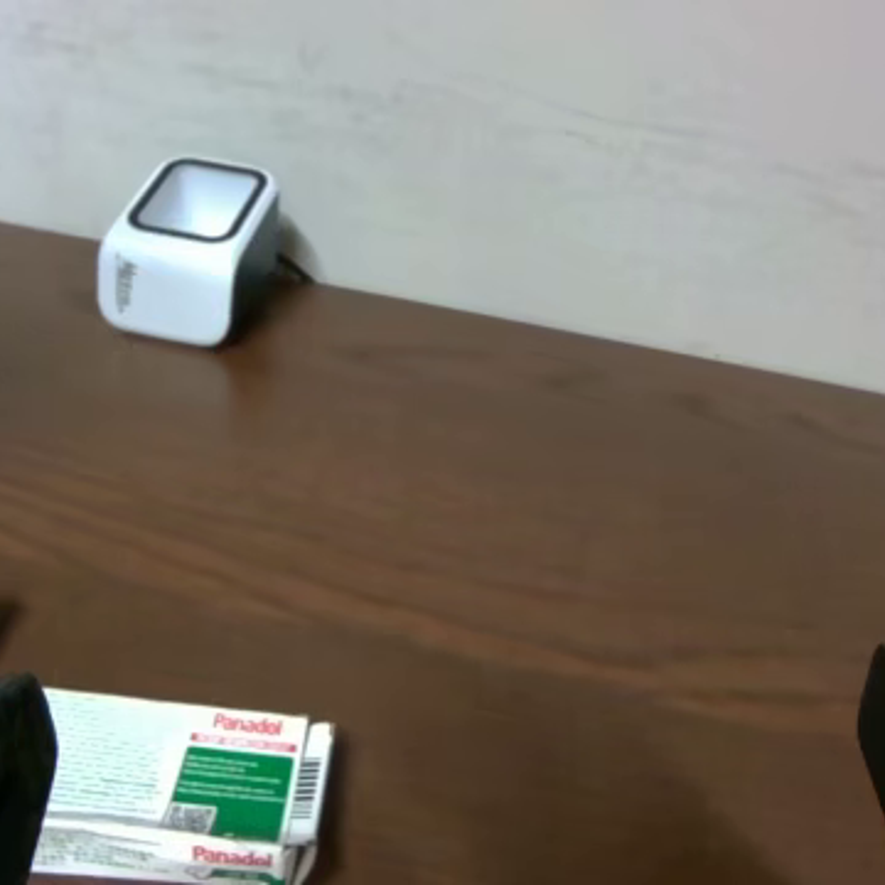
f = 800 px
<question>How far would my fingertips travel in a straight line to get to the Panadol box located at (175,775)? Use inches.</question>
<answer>About 6.9 inches straight-line.</answer>
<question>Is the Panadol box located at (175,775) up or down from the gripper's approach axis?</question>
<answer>You'd move down.</answer>
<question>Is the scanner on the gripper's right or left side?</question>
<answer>Going by the photo, left.</answer>
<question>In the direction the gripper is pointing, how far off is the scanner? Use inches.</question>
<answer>15.5 inches ahead.</answer>
